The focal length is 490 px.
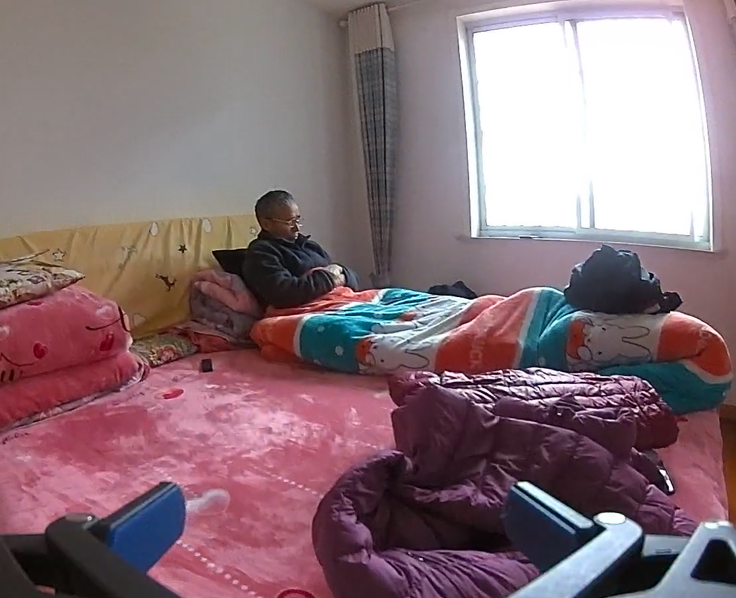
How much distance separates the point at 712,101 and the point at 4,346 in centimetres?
283.3

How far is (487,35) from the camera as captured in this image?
97.12 inches

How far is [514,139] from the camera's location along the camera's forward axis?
2.48 metres

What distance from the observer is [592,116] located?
221.1cm

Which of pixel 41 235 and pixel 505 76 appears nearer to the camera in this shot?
pixel 41 235

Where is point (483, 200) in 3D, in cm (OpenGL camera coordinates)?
(63.7, 55.5, -264.1)

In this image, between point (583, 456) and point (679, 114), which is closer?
point (583, 456)

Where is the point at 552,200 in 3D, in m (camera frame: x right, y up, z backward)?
(0.957, 0.536, -2.417)

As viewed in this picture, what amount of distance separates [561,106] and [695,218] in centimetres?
88.0

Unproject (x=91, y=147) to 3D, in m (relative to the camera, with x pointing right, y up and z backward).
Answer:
(-1.079, 0.644, -1.679)

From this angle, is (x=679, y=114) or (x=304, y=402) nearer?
(x=304, y=402)

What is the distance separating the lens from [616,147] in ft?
7.11

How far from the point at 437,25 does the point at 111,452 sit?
2.71 meters

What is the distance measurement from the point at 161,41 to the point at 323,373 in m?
1.72

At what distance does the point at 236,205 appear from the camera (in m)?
2.27

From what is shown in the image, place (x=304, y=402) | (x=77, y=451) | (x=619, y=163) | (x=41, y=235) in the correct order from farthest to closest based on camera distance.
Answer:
1. (x=619, y=163)
2. (x=41, y=235)
3. (x=304, y=402)
4. (x=77, y=451)

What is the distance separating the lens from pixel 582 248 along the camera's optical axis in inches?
90.46

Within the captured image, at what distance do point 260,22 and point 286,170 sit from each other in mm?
871

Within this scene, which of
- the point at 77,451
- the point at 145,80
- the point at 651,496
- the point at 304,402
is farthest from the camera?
the point at 145,80

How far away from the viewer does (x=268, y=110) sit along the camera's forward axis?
2402 mm

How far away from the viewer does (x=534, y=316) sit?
1.25 meters

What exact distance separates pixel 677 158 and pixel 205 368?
7.418ft

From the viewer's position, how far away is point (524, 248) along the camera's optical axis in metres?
2.48
